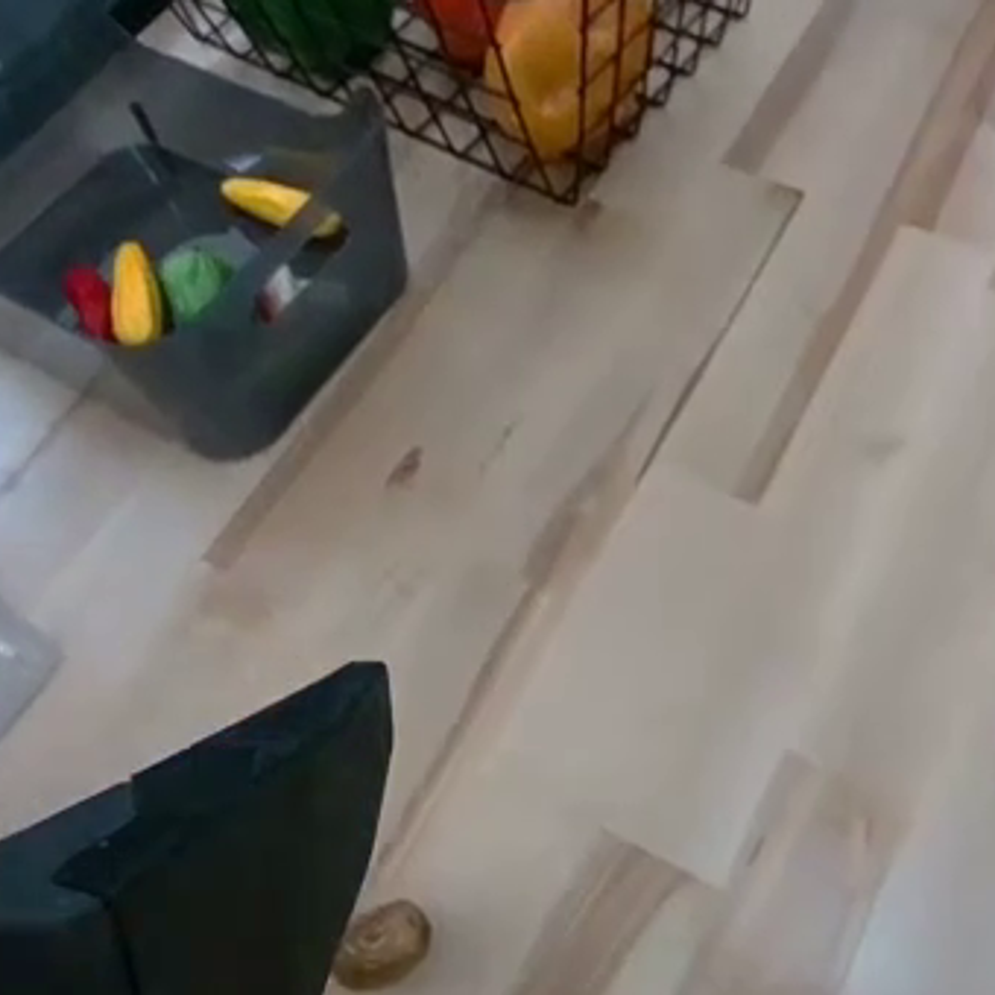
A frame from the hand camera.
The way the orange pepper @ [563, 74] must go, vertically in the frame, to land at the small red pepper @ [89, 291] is down.
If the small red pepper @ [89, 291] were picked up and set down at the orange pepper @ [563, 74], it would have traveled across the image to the right.
